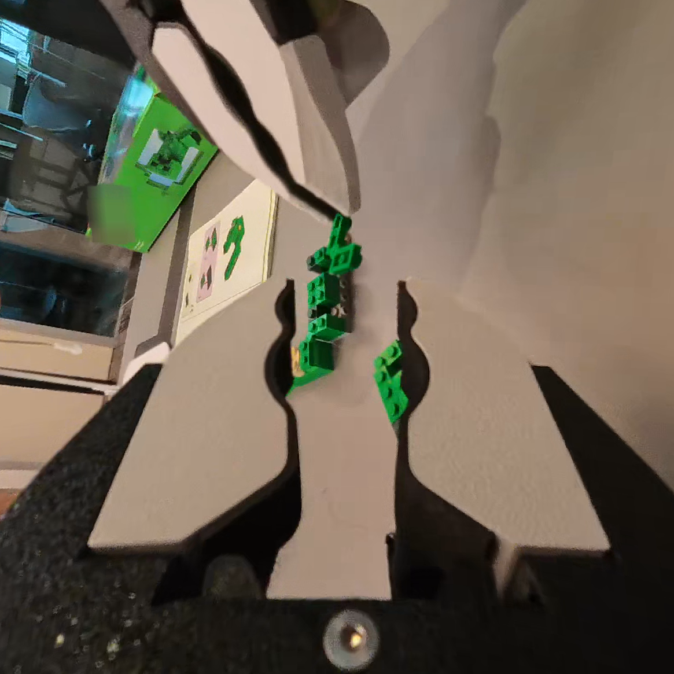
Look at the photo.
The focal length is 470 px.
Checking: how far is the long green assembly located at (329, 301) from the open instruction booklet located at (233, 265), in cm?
It comes to 17.3cm.
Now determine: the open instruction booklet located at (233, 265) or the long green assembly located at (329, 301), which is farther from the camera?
The open instruction booklet is farther.
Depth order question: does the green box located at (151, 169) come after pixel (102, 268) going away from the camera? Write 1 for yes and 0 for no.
0
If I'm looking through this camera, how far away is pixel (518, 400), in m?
0.086m or so.
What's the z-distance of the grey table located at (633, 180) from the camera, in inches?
Depth: 5.7in.
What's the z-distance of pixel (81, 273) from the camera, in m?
Close to 3.887m.
